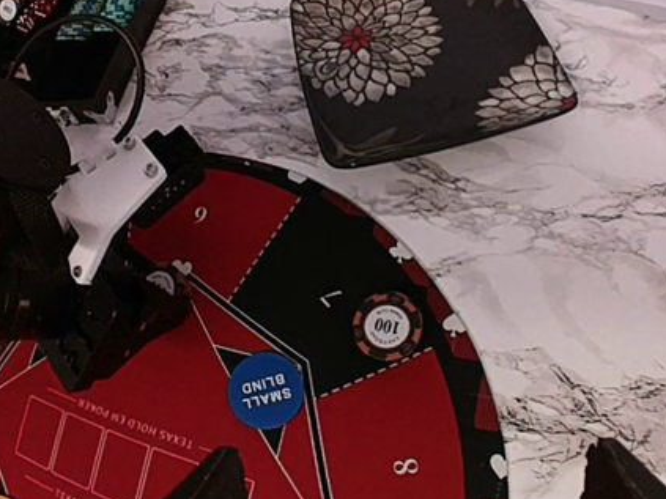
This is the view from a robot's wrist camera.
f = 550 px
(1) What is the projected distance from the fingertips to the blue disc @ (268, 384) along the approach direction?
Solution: 0.171 m
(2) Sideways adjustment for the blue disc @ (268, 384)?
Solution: left by 0.087 m
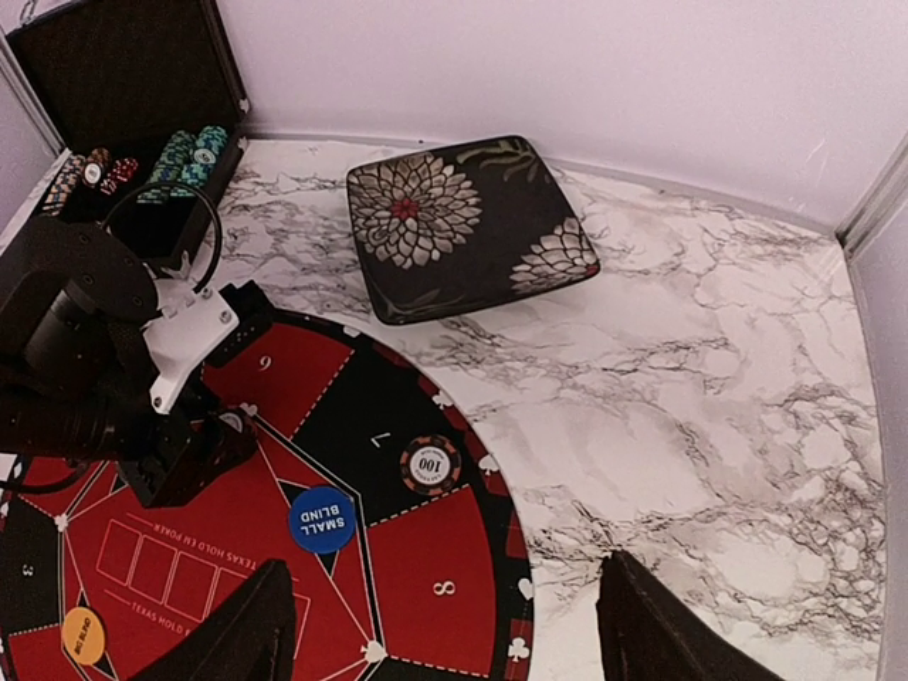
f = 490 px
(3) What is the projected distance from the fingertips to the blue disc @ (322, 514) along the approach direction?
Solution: 0.173 m
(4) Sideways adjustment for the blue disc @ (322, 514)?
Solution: left by 0.083 m
